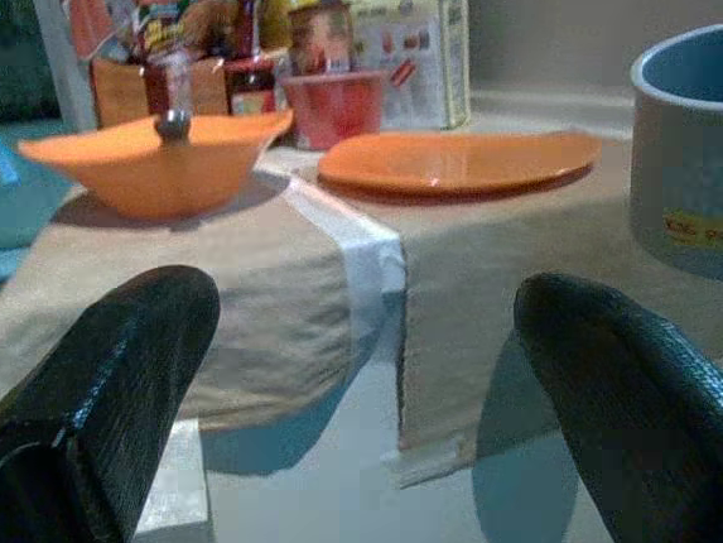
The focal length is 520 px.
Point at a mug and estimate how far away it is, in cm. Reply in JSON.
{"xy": [676, 172], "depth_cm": 20.2}
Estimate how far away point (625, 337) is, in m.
0.070
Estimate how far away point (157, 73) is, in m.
0.622
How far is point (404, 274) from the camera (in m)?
0.307
